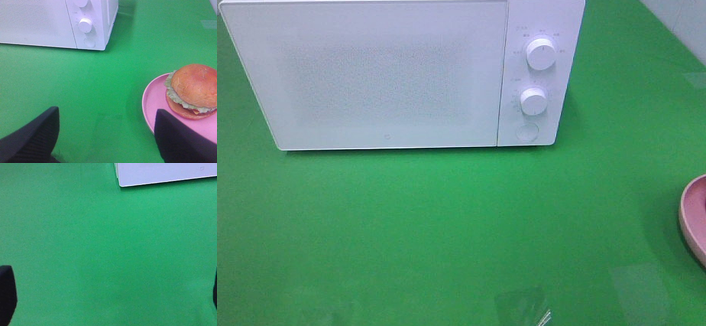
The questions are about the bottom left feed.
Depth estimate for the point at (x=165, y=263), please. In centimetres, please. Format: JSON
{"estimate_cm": 40.5}
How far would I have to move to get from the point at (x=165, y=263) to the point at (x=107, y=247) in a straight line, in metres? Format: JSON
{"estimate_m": 0.102}
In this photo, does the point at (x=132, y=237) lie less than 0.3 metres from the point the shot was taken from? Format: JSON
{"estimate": false}
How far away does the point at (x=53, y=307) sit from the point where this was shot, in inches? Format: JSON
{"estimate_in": 14.8}
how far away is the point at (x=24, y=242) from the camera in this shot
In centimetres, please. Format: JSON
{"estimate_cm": 45.8}
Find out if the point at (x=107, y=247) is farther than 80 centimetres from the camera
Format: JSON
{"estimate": false}
